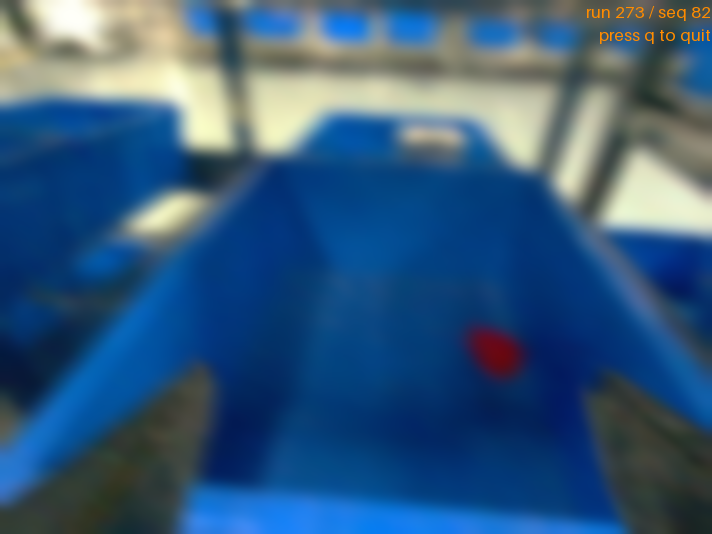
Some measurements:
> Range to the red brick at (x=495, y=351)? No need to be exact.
It's roughly 489 millimetres from the lens.
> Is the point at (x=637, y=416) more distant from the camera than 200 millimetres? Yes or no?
no
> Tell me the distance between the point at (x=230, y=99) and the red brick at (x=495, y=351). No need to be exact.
About 764 millimetres, straight-line.
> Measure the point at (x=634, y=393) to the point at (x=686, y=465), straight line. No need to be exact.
They're about 17 millimetres apart.
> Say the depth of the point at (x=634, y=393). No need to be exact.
Somewhere near 88 millimetres.
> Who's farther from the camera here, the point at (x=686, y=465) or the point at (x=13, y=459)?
I'd go with the point at (x=13, y=459).
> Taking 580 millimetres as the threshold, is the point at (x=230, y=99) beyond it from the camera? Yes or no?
yes
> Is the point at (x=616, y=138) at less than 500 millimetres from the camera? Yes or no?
no
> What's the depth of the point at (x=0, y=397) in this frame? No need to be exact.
392 millimetres or so.
